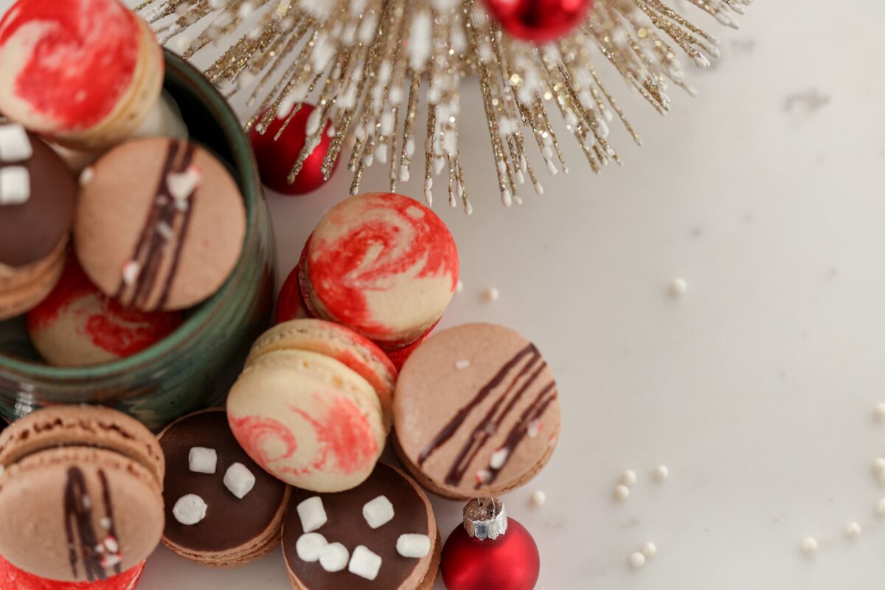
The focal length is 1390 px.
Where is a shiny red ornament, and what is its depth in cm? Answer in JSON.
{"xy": [289, 153], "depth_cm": 41.4}
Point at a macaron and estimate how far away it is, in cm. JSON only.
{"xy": [475, 412], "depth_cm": 35.8}
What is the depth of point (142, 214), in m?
0.32
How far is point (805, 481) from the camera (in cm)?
41.8
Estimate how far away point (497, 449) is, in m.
0.36
